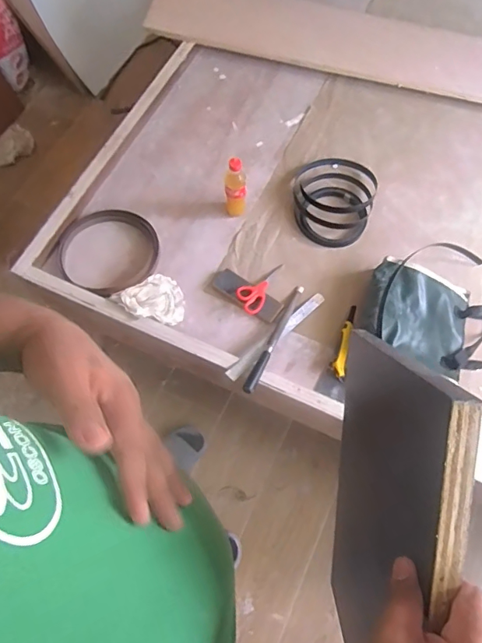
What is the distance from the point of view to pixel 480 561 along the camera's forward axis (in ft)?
3.995

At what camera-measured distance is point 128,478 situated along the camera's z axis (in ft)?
1.035

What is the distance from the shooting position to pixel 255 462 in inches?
52.14

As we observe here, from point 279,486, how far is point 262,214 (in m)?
0.752

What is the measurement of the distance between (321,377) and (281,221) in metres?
0.434

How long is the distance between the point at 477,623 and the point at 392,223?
3.594 feet

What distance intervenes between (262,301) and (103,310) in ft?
1.224

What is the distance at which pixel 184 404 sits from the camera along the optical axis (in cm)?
139.0

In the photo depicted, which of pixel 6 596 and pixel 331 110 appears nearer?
pixel 6 596

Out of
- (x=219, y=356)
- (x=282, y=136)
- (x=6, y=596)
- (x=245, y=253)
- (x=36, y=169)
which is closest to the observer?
(x=6, y=596)

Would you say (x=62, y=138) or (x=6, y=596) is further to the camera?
(x=62, y=138)

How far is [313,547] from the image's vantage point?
4.038 ft

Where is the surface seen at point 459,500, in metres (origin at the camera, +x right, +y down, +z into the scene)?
(0.143, 0.117, 0.292)

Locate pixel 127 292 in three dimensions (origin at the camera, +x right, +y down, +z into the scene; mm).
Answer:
(-269, -68, 1151)

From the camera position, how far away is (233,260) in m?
1.204

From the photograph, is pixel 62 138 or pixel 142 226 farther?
pixel 62 138

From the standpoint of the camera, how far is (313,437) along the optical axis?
1310mm

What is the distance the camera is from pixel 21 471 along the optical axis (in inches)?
10.28

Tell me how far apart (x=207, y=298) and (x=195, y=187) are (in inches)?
12.53

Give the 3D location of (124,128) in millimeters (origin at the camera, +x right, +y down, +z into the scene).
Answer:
(-316, -531, 1344)

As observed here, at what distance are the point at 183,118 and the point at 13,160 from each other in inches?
30.38

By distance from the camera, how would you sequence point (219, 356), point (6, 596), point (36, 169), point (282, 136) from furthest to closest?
point (36, 169)
point (282, 136)
point (219, 356)
point (6, 596)

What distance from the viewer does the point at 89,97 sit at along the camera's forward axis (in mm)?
1885
